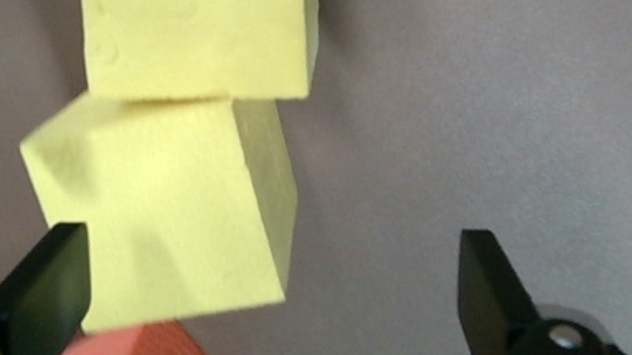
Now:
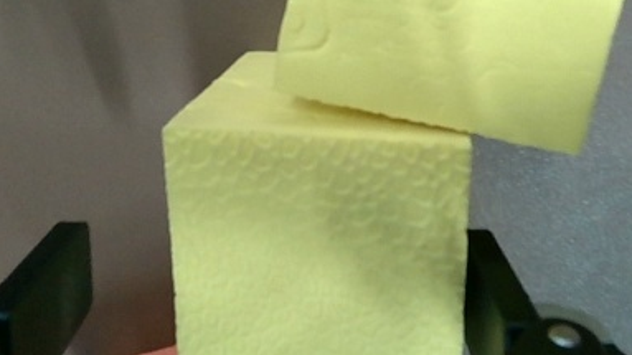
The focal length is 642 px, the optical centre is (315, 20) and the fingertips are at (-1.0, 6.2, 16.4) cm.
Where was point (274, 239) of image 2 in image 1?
[119, 205]
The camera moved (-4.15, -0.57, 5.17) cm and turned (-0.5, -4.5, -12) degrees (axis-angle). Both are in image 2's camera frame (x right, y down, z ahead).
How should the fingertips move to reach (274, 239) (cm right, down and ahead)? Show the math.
Same point in image 1: (119, 205)
Lens distortion: small
Corrected for the turn = (119, 205) rotated by (0.5, 4.5, 12) degrees = (141, 156)
Parallax in x = 141 - 274 = -133 px
Pixels from centre = 141 - 315 = -174 px
Depth = (focal length * move right - pixels from centre * move ahead) / parallax = (642 * (-4.15) - (-174) * 5.17) / (-133) = (-2664.3 - (-899.58)) / (-133) = -1764.72 / (-133) = 13.3 cm
Right of the camera = (x - centre x) * depth / focal length = (274 - 315) * 13.3 / 642 = -0.8 cm
Down from the camera = (y - centre y) * depth / focal length = (239 - 20) * 13.3 / 642 = 4.5 cm
From the fingertips = (right, down, depth) - fingertips = (-0.8, 4.5, 13.3) - (-1.0, 6.2, 16.4) = (0.2, -1.7, -3.1) cm
Would closing now pinch that exact spot? no
